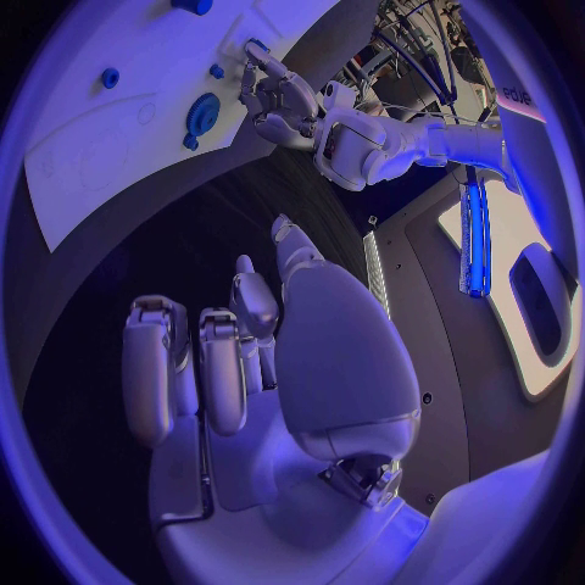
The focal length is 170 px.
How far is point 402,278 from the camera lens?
157.9 centimetres

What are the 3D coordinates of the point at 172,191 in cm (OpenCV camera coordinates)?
(-24.9, -17.4, 27.8)

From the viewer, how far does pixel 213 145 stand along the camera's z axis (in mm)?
279

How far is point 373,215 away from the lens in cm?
244.0

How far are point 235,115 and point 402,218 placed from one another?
8.585ft

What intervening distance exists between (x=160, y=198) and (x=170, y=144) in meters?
0.12

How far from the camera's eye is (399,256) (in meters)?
1.77

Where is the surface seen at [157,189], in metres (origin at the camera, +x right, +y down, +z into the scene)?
(-0.245, -0.155, 0.229)

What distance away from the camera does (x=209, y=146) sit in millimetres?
268

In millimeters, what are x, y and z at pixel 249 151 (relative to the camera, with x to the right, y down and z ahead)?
(-132, -386, 478)

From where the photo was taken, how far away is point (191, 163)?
27.5cm

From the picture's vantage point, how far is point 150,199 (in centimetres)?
22.5

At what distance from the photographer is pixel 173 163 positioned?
0.22 m

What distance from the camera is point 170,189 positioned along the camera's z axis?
0.869ft
